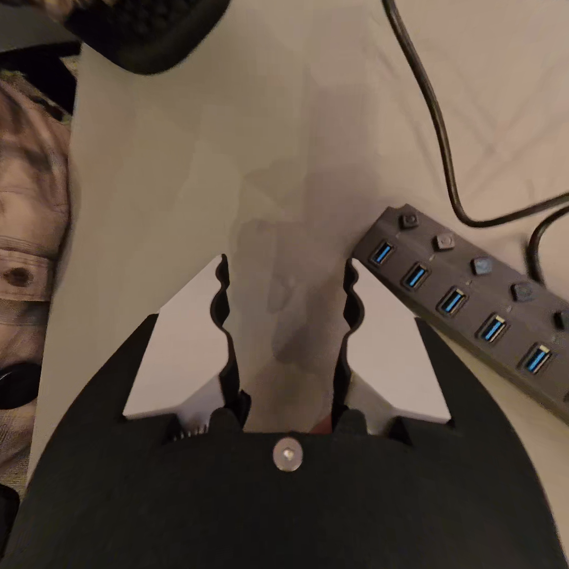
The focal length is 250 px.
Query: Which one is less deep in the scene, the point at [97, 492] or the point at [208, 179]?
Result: The point at [97, 492]
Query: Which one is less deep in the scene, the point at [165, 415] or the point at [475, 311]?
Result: The point at [165, 415]
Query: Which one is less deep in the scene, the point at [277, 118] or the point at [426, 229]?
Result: The point at [426, 229]
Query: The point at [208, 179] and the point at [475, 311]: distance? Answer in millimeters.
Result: 199 mm
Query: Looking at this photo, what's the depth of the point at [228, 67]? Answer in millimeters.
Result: 209 mm
